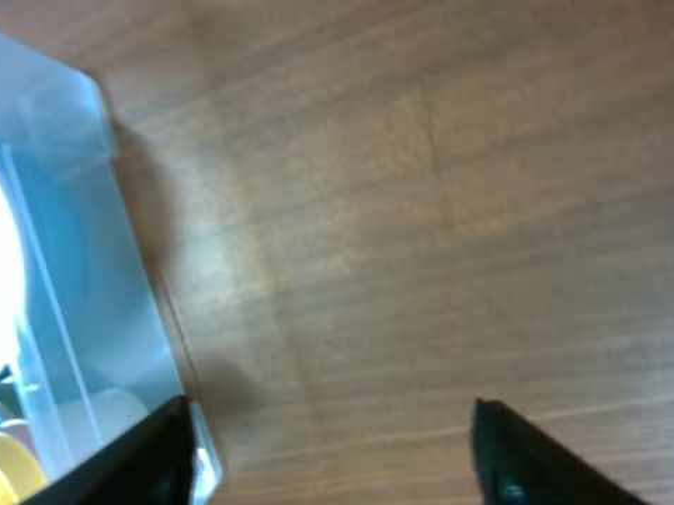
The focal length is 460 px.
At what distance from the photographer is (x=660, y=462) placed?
0.872 ft

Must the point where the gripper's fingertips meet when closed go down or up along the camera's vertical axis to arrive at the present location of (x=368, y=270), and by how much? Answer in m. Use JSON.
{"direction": "up", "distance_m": 0.023}

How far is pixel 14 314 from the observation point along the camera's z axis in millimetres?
237

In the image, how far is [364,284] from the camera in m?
0.309

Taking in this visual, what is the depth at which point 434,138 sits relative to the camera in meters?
0.286

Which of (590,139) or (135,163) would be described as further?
(135,163)

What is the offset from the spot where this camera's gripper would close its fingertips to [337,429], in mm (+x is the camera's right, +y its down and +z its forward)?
(-1, 92, 230)

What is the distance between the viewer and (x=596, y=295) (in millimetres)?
268

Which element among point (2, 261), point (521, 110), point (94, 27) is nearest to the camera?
point (2, 261)

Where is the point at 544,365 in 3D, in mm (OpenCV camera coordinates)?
(129, 70, 280)

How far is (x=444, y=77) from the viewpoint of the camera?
11.06 inches

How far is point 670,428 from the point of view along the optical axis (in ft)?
0.862

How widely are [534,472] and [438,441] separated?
25.8 cm

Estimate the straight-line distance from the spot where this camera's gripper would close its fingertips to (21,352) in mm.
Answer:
212

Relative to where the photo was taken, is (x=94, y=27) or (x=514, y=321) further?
(x=94, y=27)

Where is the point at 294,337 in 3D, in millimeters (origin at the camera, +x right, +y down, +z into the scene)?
(-31, 61, 328)

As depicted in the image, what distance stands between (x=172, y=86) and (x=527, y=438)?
0.342m

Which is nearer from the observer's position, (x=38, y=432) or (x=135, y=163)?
(x=38, y=432)

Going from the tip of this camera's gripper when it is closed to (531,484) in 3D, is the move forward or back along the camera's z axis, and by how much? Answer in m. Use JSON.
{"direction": "back", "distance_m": 0.026}

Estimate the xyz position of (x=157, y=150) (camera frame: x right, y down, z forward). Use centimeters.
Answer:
(-13.5, -7.7, 34.6)

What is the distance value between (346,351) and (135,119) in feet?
0.774

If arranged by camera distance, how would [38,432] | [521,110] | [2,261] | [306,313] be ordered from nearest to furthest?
[38,432] < [2,261] < [521,110] < [306,313]

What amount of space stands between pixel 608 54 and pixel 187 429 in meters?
0.287

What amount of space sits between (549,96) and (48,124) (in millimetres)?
319

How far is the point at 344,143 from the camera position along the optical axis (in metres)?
0.303

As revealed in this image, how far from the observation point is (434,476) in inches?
12.11

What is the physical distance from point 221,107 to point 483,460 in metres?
0.301
